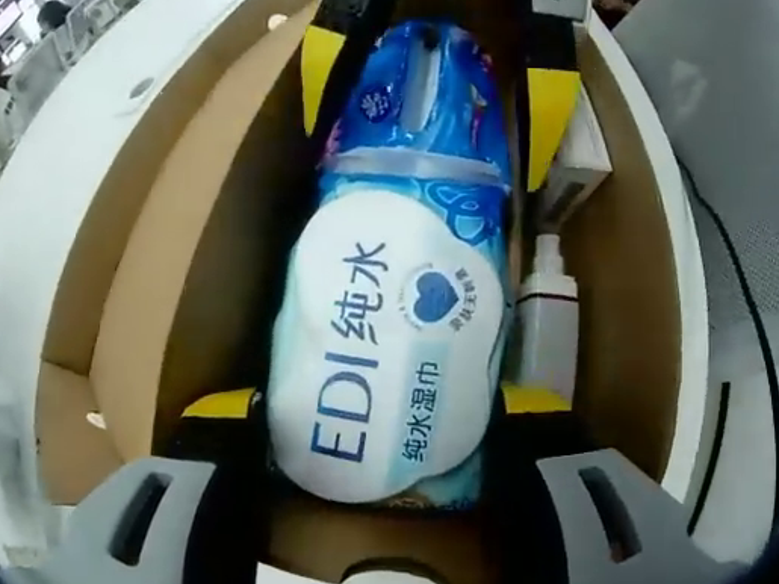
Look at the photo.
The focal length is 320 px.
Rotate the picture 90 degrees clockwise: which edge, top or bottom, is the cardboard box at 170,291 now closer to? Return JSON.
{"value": "top"}

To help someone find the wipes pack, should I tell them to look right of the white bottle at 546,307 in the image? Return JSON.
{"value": "no"}

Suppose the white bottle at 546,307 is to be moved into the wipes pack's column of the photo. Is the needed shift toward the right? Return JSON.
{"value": "no"}

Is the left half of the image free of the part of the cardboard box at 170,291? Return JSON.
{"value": "no"}

